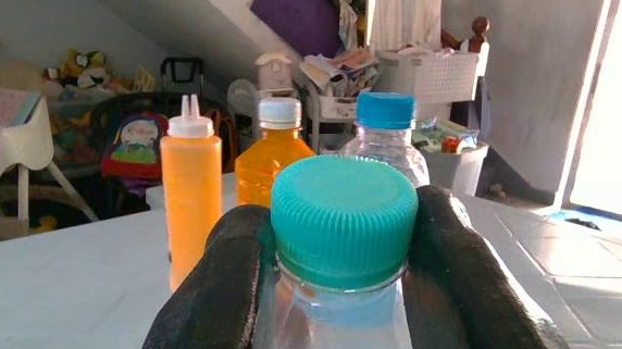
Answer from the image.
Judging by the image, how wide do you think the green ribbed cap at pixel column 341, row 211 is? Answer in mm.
28mm.
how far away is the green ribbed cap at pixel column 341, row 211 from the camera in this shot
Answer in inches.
3.2in.
